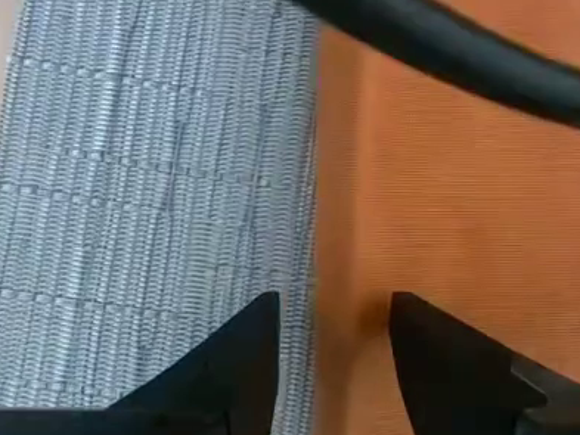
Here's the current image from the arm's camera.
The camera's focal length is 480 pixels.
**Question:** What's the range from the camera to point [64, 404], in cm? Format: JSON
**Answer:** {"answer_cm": 11.0}

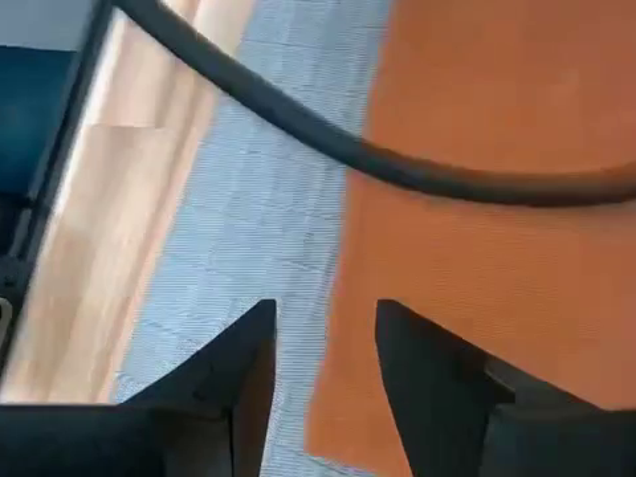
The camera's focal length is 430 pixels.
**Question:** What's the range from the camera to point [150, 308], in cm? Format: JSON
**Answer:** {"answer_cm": 18.2}

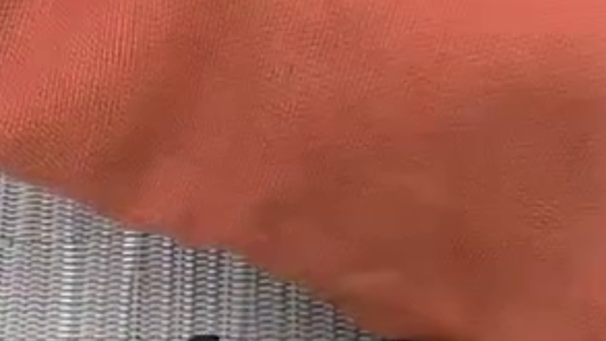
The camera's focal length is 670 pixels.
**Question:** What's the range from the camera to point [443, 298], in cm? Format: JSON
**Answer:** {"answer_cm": 9.2}

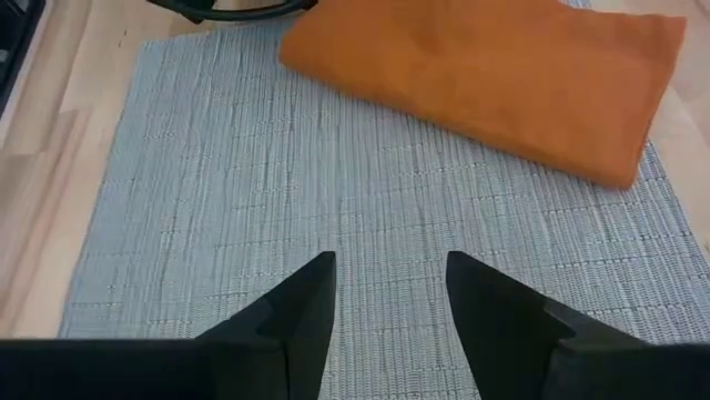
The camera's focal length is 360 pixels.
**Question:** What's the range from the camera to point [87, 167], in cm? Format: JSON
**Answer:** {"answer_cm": 26.1}

